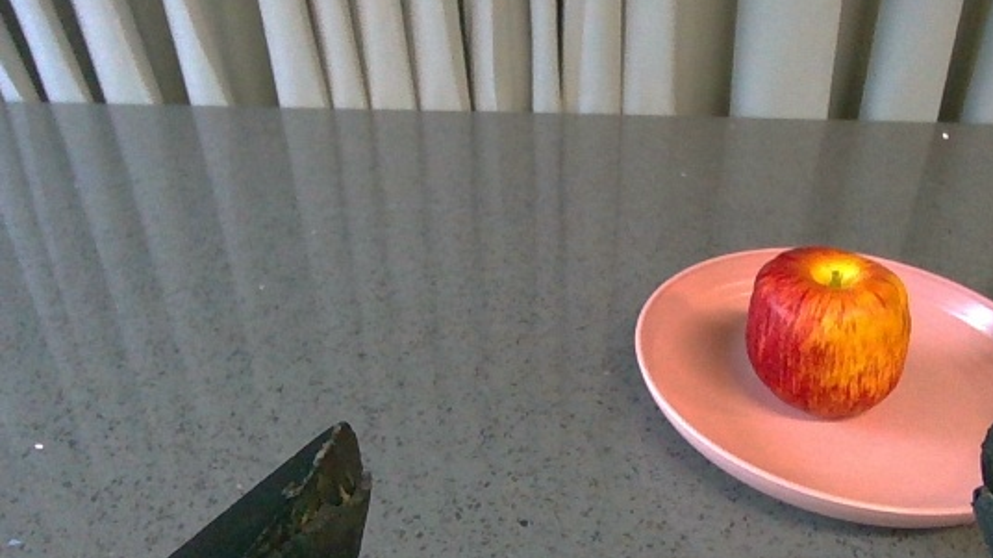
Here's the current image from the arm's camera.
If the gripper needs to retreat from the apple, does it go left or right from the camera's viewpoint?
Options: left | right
left

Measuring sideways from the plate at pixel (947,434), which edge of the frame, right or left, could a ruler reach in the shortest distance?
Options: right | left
right

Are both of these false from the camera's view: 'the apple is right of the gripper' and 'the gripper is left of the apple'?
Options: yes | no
no

